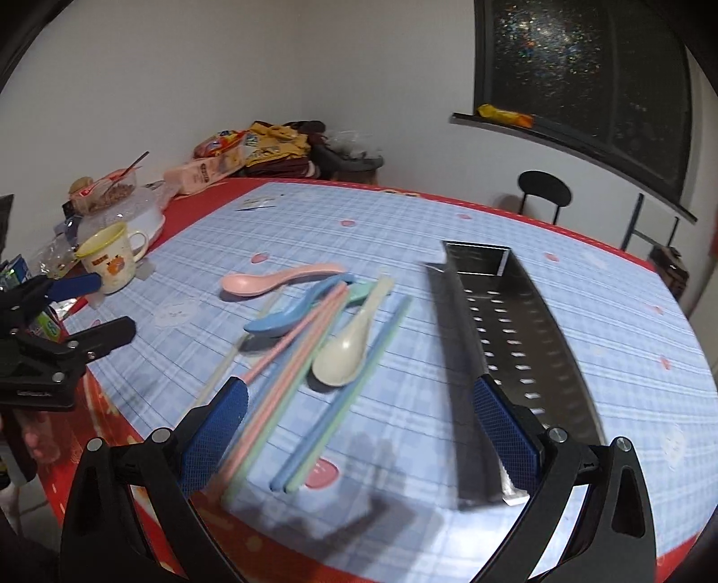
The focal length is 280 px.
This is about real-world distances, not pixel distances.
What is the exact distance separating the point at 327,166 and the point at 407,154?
42.1cm

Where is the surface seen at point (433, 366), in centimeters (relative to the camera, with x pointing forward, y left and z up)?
(23.1, -6.7, -6.0)

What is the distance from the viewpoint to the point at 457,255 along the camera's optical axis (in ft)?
1.072

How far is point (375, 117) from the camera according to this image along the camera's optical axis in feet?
3.663

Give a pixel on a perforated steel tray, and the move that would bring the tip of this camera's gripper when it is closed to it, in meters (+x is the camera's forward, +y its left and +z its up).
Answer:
[507, 340], offset (0.120, -0.151, -0.007)

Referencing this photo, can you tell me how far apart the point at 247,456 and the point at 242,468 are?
0.033 ft

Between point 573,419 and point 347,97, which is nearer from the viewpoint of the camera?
point 573,419

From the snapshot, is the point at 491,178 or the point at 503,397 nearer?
the point at 503,397

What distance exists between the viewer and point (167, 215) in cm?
54.6

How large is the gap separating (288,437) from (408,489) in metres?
0.093

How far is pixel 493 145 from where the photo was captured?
100.0 centimetres

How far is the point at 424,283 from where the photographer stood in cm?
32.4

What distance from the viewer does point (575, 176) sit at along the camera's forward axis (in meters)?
0.900

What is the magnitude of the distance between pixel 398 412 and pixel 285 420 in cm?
8.6

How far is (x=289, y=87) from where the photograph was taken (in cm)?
103.5

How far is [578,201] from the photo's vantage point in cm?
95.7

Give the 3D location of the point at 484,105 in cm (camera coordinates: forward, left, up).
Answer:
(91.2, -56.9, 86.1)

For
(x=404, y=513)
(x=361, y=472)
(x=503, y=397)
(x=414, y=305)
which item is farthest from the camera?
(x=414, y=305)
